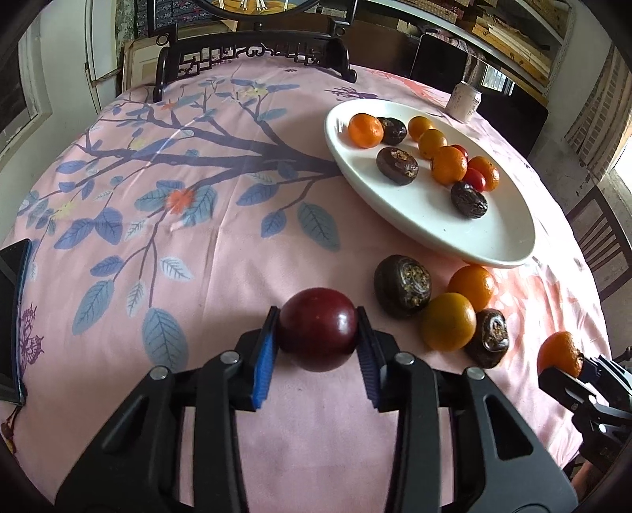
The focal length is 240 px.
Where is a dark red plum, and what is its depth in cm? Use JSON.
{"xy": [316, 326], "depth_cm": 9.5}
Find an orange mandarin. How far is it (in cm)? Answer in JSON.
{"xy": [472, 285], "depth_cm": 13.5}
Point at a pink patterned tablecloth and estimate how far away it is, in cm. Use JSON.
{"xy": [197, 197], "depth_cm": 17.2}
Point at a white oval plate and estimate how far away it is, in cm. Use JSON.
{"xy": [486, 245], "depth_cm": 18.9}
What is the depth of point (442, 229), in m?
0.186
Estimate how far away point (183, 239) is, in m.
0.148
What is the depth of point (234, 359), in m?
0.077
